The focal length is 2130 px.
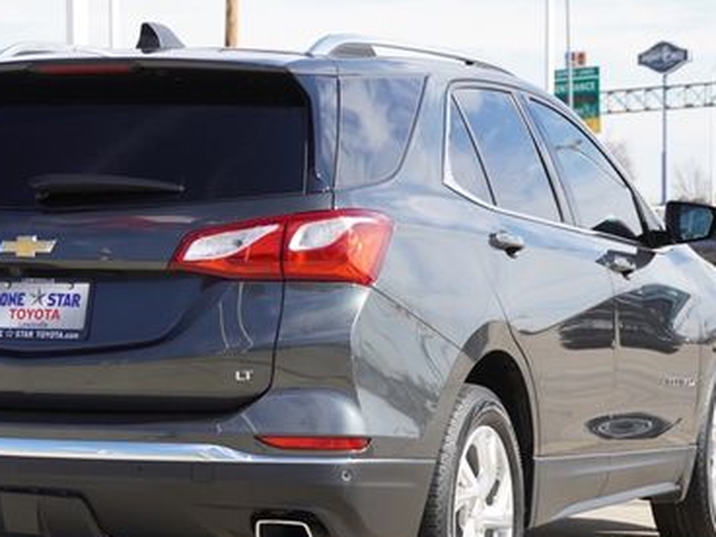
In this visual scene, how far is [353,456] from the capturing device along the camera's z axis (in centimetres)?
590

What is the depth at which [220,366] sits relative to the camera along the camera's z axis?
5.87m

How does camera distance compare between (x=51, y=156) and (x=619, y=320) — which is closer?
(x=51, y=156)

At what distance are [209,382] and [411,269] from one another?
0.71 m

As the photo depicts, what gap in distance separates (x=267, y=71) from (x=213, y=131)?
24cm

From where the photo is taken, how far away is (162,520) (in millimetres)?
5922

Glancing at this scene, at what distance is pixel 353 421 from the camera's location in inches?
232

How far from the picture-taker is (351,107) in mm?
6298

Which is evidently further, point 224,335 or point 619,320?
point 619,320

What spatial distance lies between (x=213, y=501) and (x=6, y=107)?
1.42m

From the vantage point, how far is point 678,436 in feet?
27.4

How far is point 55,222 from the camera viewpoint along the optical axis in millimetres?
6079

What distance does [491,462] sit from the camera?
21.9 feet

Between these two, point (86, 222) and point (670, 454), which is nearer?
point (86, 222)

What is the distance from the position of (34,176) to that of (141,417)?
0.83 m

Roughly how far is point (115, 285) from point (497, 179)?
1610mm

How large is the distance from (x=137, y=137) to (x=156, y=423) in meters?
0.86

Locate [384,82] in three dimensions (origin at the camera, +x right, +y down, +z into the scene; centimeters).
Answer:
(8, -57, 653)

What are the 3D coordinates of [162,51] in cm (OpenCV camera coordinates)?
(-60, -66, 653)

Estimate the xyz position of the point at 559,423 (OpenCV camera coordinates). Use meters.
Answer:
(0.68, 0.52, 7.20)

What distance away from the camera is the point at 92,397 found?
19.6ft
